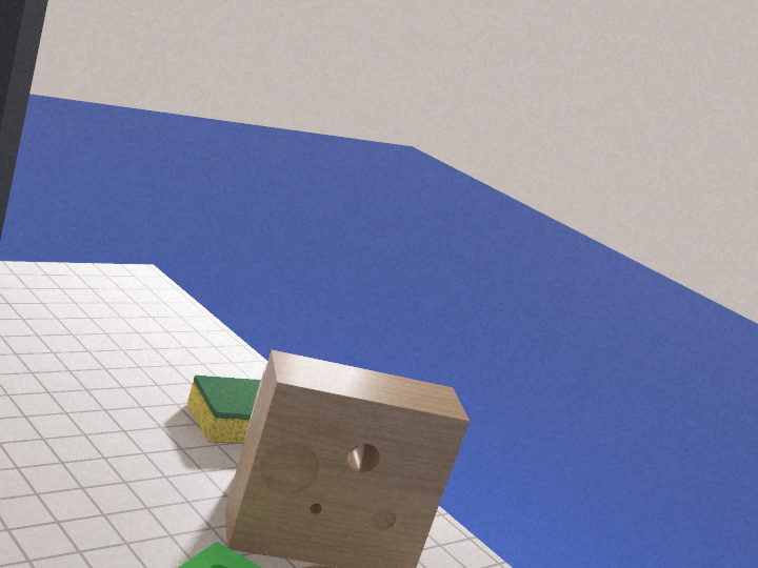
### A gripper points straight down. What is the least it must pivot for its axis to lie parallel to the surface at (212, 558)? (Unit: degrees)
90

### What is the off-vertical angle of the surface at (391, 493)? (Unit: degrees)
0

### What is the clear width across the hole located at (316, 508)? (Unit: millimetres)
9

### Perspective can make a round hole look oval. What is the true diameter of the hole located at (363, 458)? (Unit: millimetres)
25

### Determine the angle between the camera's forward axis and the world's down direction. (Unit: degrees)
73

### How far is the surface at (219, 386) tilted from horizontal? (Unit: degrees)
0

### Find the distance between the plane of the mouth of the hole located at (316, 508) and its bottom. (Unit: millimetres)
12

